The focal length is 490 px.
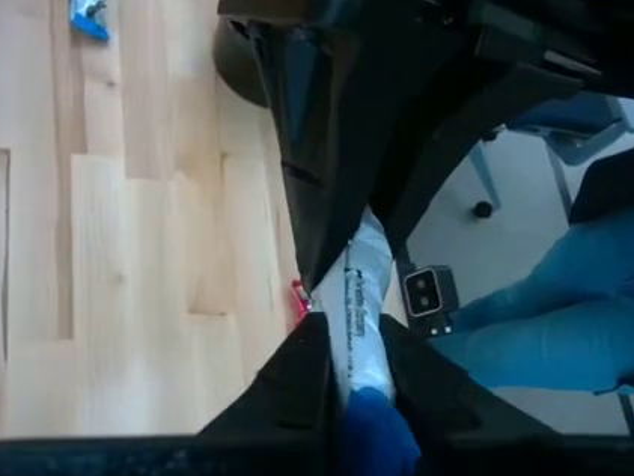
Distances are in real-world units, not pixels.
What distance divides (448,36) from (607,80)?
0.190ft

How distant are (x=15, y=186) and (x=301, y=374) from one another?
382 mm

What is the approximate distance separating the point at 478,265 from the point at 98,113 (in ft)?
5.169

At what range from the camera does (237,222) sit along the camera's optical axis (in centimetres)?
45.3

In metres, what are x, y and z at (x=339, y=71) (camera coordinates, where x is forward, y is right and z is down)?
(0.099, 0.004, -0.033)

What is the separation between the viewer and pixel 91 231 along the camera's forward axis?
1.272ft

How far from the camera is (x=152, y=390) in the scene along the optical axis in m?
0.371

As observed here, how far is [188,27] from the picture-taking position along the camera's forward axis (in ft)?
1.638

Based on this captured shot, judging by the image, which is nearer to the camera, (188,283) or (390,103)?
(390,103)

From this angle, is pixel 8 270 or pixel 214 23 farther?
pixel 214 23

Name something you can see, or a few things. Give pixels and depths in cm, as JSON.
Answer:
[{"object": "bar", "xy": [360, 297], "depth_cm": 10.0}]

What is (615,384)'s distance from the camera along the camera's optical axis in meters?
0.943

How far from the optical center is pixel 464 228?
5.942 feet

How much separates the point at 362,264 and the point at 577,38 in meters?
0.084

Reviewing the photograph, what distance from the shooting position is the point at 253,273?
17.50 inches

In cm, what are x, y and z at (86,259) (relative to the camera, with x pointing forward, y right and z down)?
(37.9, -18.2, 1.7)

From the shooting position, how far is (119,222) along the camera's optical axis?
1.315 ft
